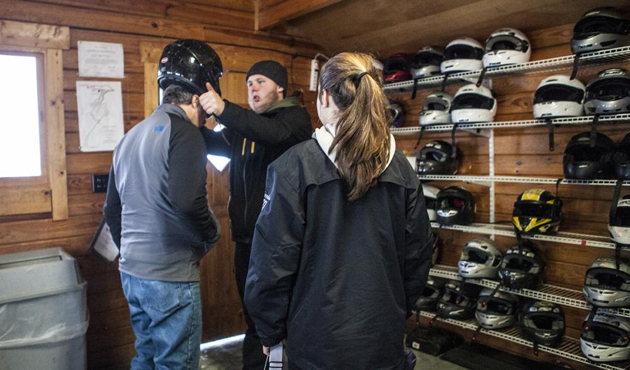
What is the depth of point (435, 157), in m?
3.75
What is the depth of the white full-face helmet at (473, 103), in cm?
350.6
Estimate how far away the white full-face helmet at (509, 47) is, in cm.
329.5
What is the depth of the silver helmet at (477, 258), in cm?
349.4
